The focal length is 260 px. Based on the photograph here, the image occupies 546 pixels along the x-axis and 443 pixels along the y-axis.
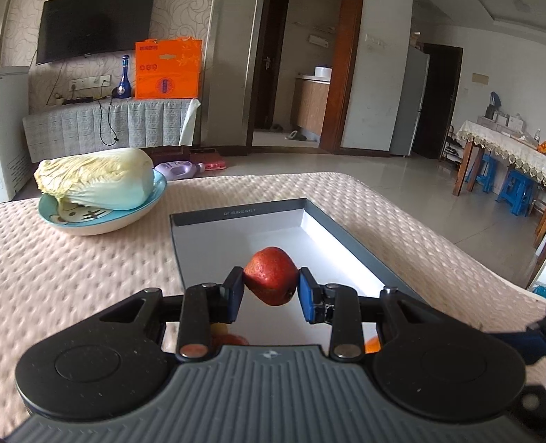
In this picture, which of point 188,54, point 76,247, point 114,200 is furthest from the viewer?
point 188,54

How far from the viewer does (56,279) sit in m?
0.199

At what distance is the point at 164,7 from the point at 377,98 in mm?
2295

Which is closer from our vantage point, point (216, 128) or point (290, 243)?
point (290, 243)

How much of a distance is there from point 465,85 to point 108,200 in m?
4.641

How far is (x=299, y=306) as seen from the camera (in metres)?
0.231

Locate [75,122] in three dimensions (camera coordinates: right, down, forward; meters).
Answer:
(-1.221, -0.602, 1.173)

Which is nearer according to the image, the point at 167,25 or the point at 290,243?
the point at 290,243

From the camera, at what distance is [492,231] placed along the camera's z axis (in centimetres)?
166.3

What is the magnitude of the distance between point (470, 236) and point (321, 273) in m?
1.916

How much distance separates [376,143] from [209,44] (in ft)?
7.013

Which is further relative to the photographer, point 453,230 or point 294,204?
point 453,230

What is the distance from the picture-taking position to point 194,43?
1206mm

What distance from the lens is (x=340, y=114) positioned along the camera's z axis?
2.410 m

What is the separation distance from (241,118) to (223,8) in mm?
960

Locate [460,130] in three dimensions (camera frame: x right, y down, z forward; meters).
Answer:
(1.780, -0.838, 1.874)

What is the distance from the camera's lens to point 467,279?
283 millimetres

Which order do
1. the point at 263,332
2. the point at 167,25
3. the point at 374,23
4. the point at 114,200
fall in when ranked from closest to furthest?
1. the point at 263,332
2. the point at 114,200
3. the point at 167,25
4. the point at 374,23

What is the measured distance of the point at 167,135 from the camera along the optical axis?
1.494 metres

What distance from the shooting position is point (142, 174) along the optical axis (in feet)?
1.019

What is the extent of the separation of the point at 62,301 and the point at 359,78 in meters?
2.792

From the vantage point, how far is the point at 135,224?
31.0 centimetres

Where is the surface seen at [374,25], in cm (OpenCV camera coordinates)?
(105.4, -200.0, 195.7)
